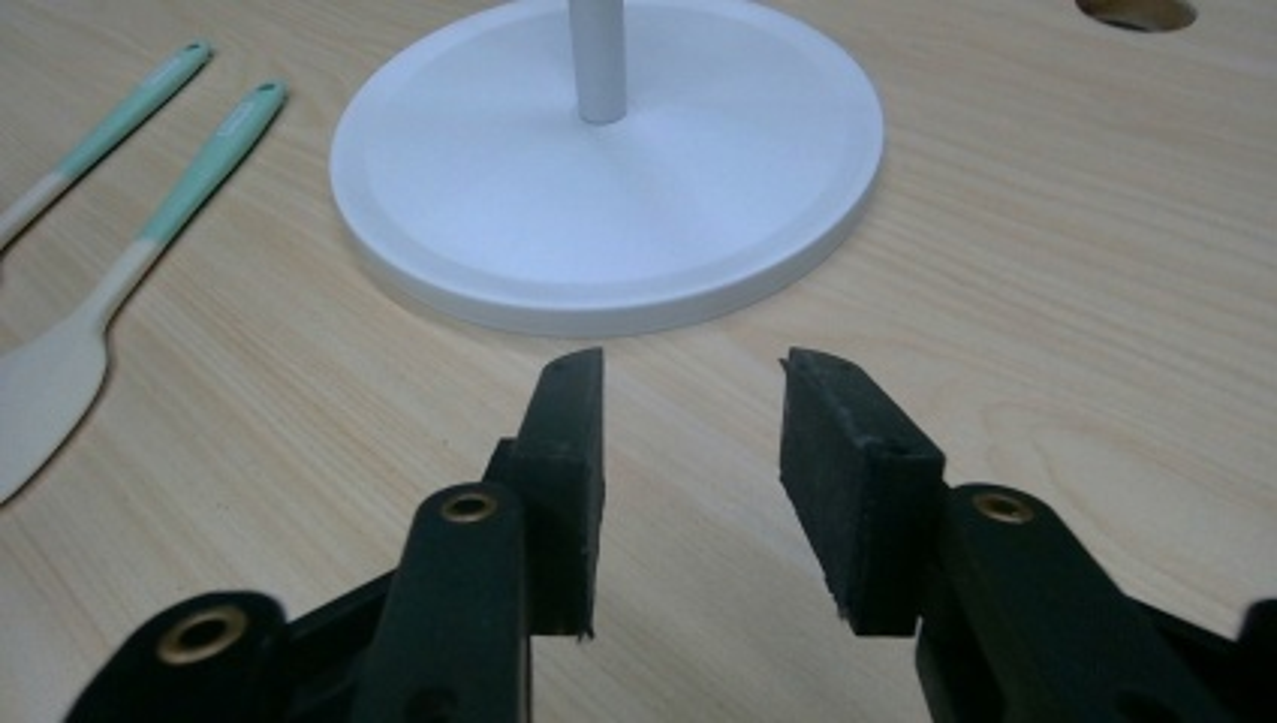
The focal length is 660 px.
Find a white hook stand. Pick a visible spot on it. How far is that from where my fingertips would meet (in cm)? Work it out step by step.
Where the fingertips would meet: at (689, 399), depth ≈ 11.2 cm
White hook stand: at (588, 194), depth ≈ 22.4 cm
Forward = object depth − fingertip depth = 22.4 − 11.2 = 11.2 cm
Right of the fingertips ≈ -2.5 cm
Down from the fingertips ≈ -6.3 cm
Distance = √(forward² + right² + down²) = √(11.2² + (-2.5)² + (-6.3)²) = 13.1 cm
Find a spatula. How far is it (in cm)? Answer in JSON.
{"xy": [55, 369], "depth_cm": 20.0}
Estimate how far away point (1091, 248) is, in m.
0.211
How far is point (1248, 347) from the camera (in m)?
0.185
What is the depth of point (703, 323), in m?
0.200
